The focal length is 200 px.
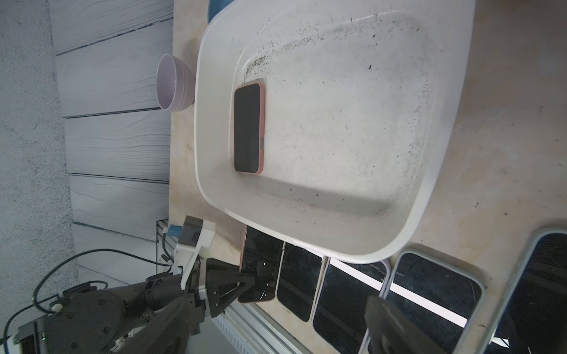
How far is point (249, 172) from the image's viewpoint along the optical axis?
0.378m

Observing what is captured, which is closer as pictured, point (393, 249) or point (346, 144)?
point (393, 249)

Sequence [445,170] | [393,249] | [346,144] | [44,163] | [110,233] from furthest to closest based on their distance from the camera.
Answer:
[110,233], [44,163], [346,144], [445,170], [393,249]

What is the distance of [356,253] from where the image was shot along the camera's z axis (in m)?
0.194

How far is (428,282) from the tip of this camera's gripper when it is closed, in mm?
204

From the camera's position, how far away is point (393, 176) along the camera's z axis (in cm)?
23.2

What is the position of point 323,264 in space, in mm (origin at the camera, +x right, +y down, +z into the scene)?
(66, 113, 299)

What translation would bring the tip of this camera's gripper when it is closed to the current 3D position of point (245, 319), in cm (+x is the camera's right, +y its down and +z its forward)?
(-7.6, 22.2, 33.3)

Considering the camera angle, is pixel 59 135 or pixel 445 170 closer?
pixel 445 170

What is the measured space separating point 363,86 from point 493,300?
0.794 feet

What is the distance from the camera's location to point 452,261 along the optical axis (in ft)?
0.675

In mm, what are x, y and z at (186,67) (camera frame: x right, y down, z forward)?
(-212, -246, 450)

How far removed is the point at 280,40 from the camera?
313mm

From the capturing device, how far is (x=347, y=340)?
282 millimetres

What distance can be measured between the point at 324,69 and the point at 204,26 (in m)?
0.345

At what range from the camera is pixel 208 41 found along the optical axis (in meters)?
0.317

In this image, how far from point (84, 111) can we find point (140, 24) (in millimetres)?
280

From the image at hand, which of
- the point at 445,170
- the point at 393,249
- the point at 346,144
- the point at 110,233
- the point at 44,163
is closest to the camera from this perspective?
the point at 393,249

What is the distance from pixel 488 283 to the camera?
0.189m

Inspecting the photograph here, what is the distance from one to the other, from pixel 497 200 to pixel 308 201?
0.662 ft

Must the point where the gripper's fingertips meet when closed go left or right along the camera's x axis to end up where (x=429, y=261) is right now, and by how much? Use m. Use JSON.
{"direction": "right", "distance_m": 0.159}

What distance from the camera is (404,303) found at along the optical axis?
23.0 cm

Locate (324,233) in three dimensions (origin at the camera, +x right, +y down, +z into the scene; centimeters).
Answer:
(5.5, 5.7, 24.4)

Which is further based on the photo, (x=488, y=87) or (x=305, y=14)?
(x=305, y=14)

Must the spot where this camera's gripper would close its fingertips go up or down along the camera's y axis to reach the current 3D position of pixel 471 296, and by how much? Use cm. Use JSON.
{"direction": "down", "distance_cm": 5.1}

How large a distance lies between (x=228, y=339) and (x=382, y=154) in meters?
0.497

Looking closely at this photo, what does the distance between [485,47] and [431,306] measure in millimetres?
241
